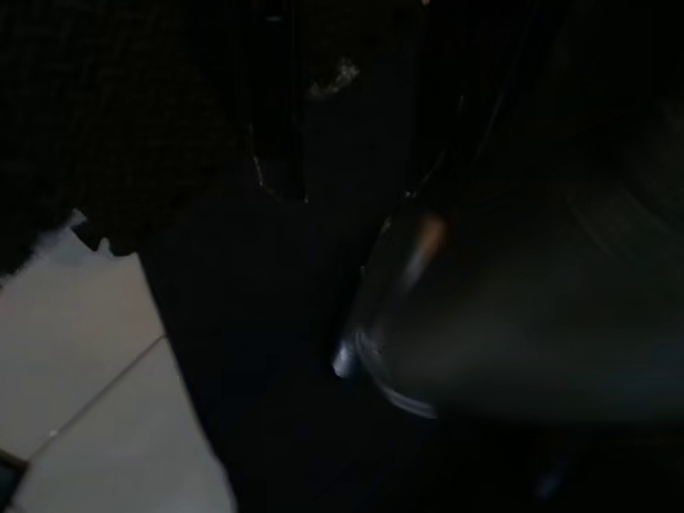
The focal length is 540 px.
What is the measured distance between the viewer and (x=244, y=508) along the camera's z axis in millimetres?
522

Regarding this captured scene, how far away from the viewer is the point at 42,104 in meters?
0.401

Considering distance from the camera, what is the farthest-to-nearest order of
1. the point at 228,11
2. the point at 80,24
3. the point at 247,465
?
1. the point at 247,465
2. the point at 80,24
3. the point at 228,11

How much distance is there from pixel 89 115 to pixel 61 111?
2.4 centimetres

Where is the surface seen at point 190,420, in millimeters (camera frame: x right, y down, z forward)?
(-158, 170, 543)

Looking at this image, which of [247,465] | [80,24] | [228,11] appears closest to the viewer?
[228,11]

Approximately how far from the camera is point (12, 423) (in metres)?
0.537

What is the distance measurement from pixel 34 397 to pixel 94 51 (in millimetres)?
367

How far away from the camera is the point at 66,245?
0.582 metres

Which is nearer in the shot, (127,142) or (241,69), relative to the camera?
(241,69)

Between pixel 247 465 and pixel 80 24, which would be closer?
pixel 80 24

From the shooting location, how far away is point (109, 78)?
0.426m

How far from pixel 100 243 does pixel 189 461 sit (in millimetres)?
247

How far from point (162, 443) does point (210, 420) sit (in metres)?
0.056

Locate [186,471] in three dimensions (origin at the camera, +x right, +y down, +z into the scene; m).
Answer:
(-0.159, 0.220, 0.532)

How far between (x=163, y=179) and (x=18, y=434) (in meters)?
0.308

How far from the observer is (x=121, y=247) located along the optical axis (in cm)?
56.2

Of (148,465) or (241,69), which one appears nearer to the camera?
(241,69)

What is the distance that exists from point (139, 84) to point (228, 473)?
1.253ft

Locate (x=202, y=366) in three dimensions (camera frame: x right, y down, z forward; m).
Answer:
(-0.147, 0.116, 0.553)

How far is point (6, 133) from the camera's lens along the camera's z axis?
400mm

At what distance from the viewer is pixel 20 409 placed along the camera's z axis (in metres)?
0.540

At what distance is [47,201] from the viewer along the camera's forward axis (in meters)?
0.472
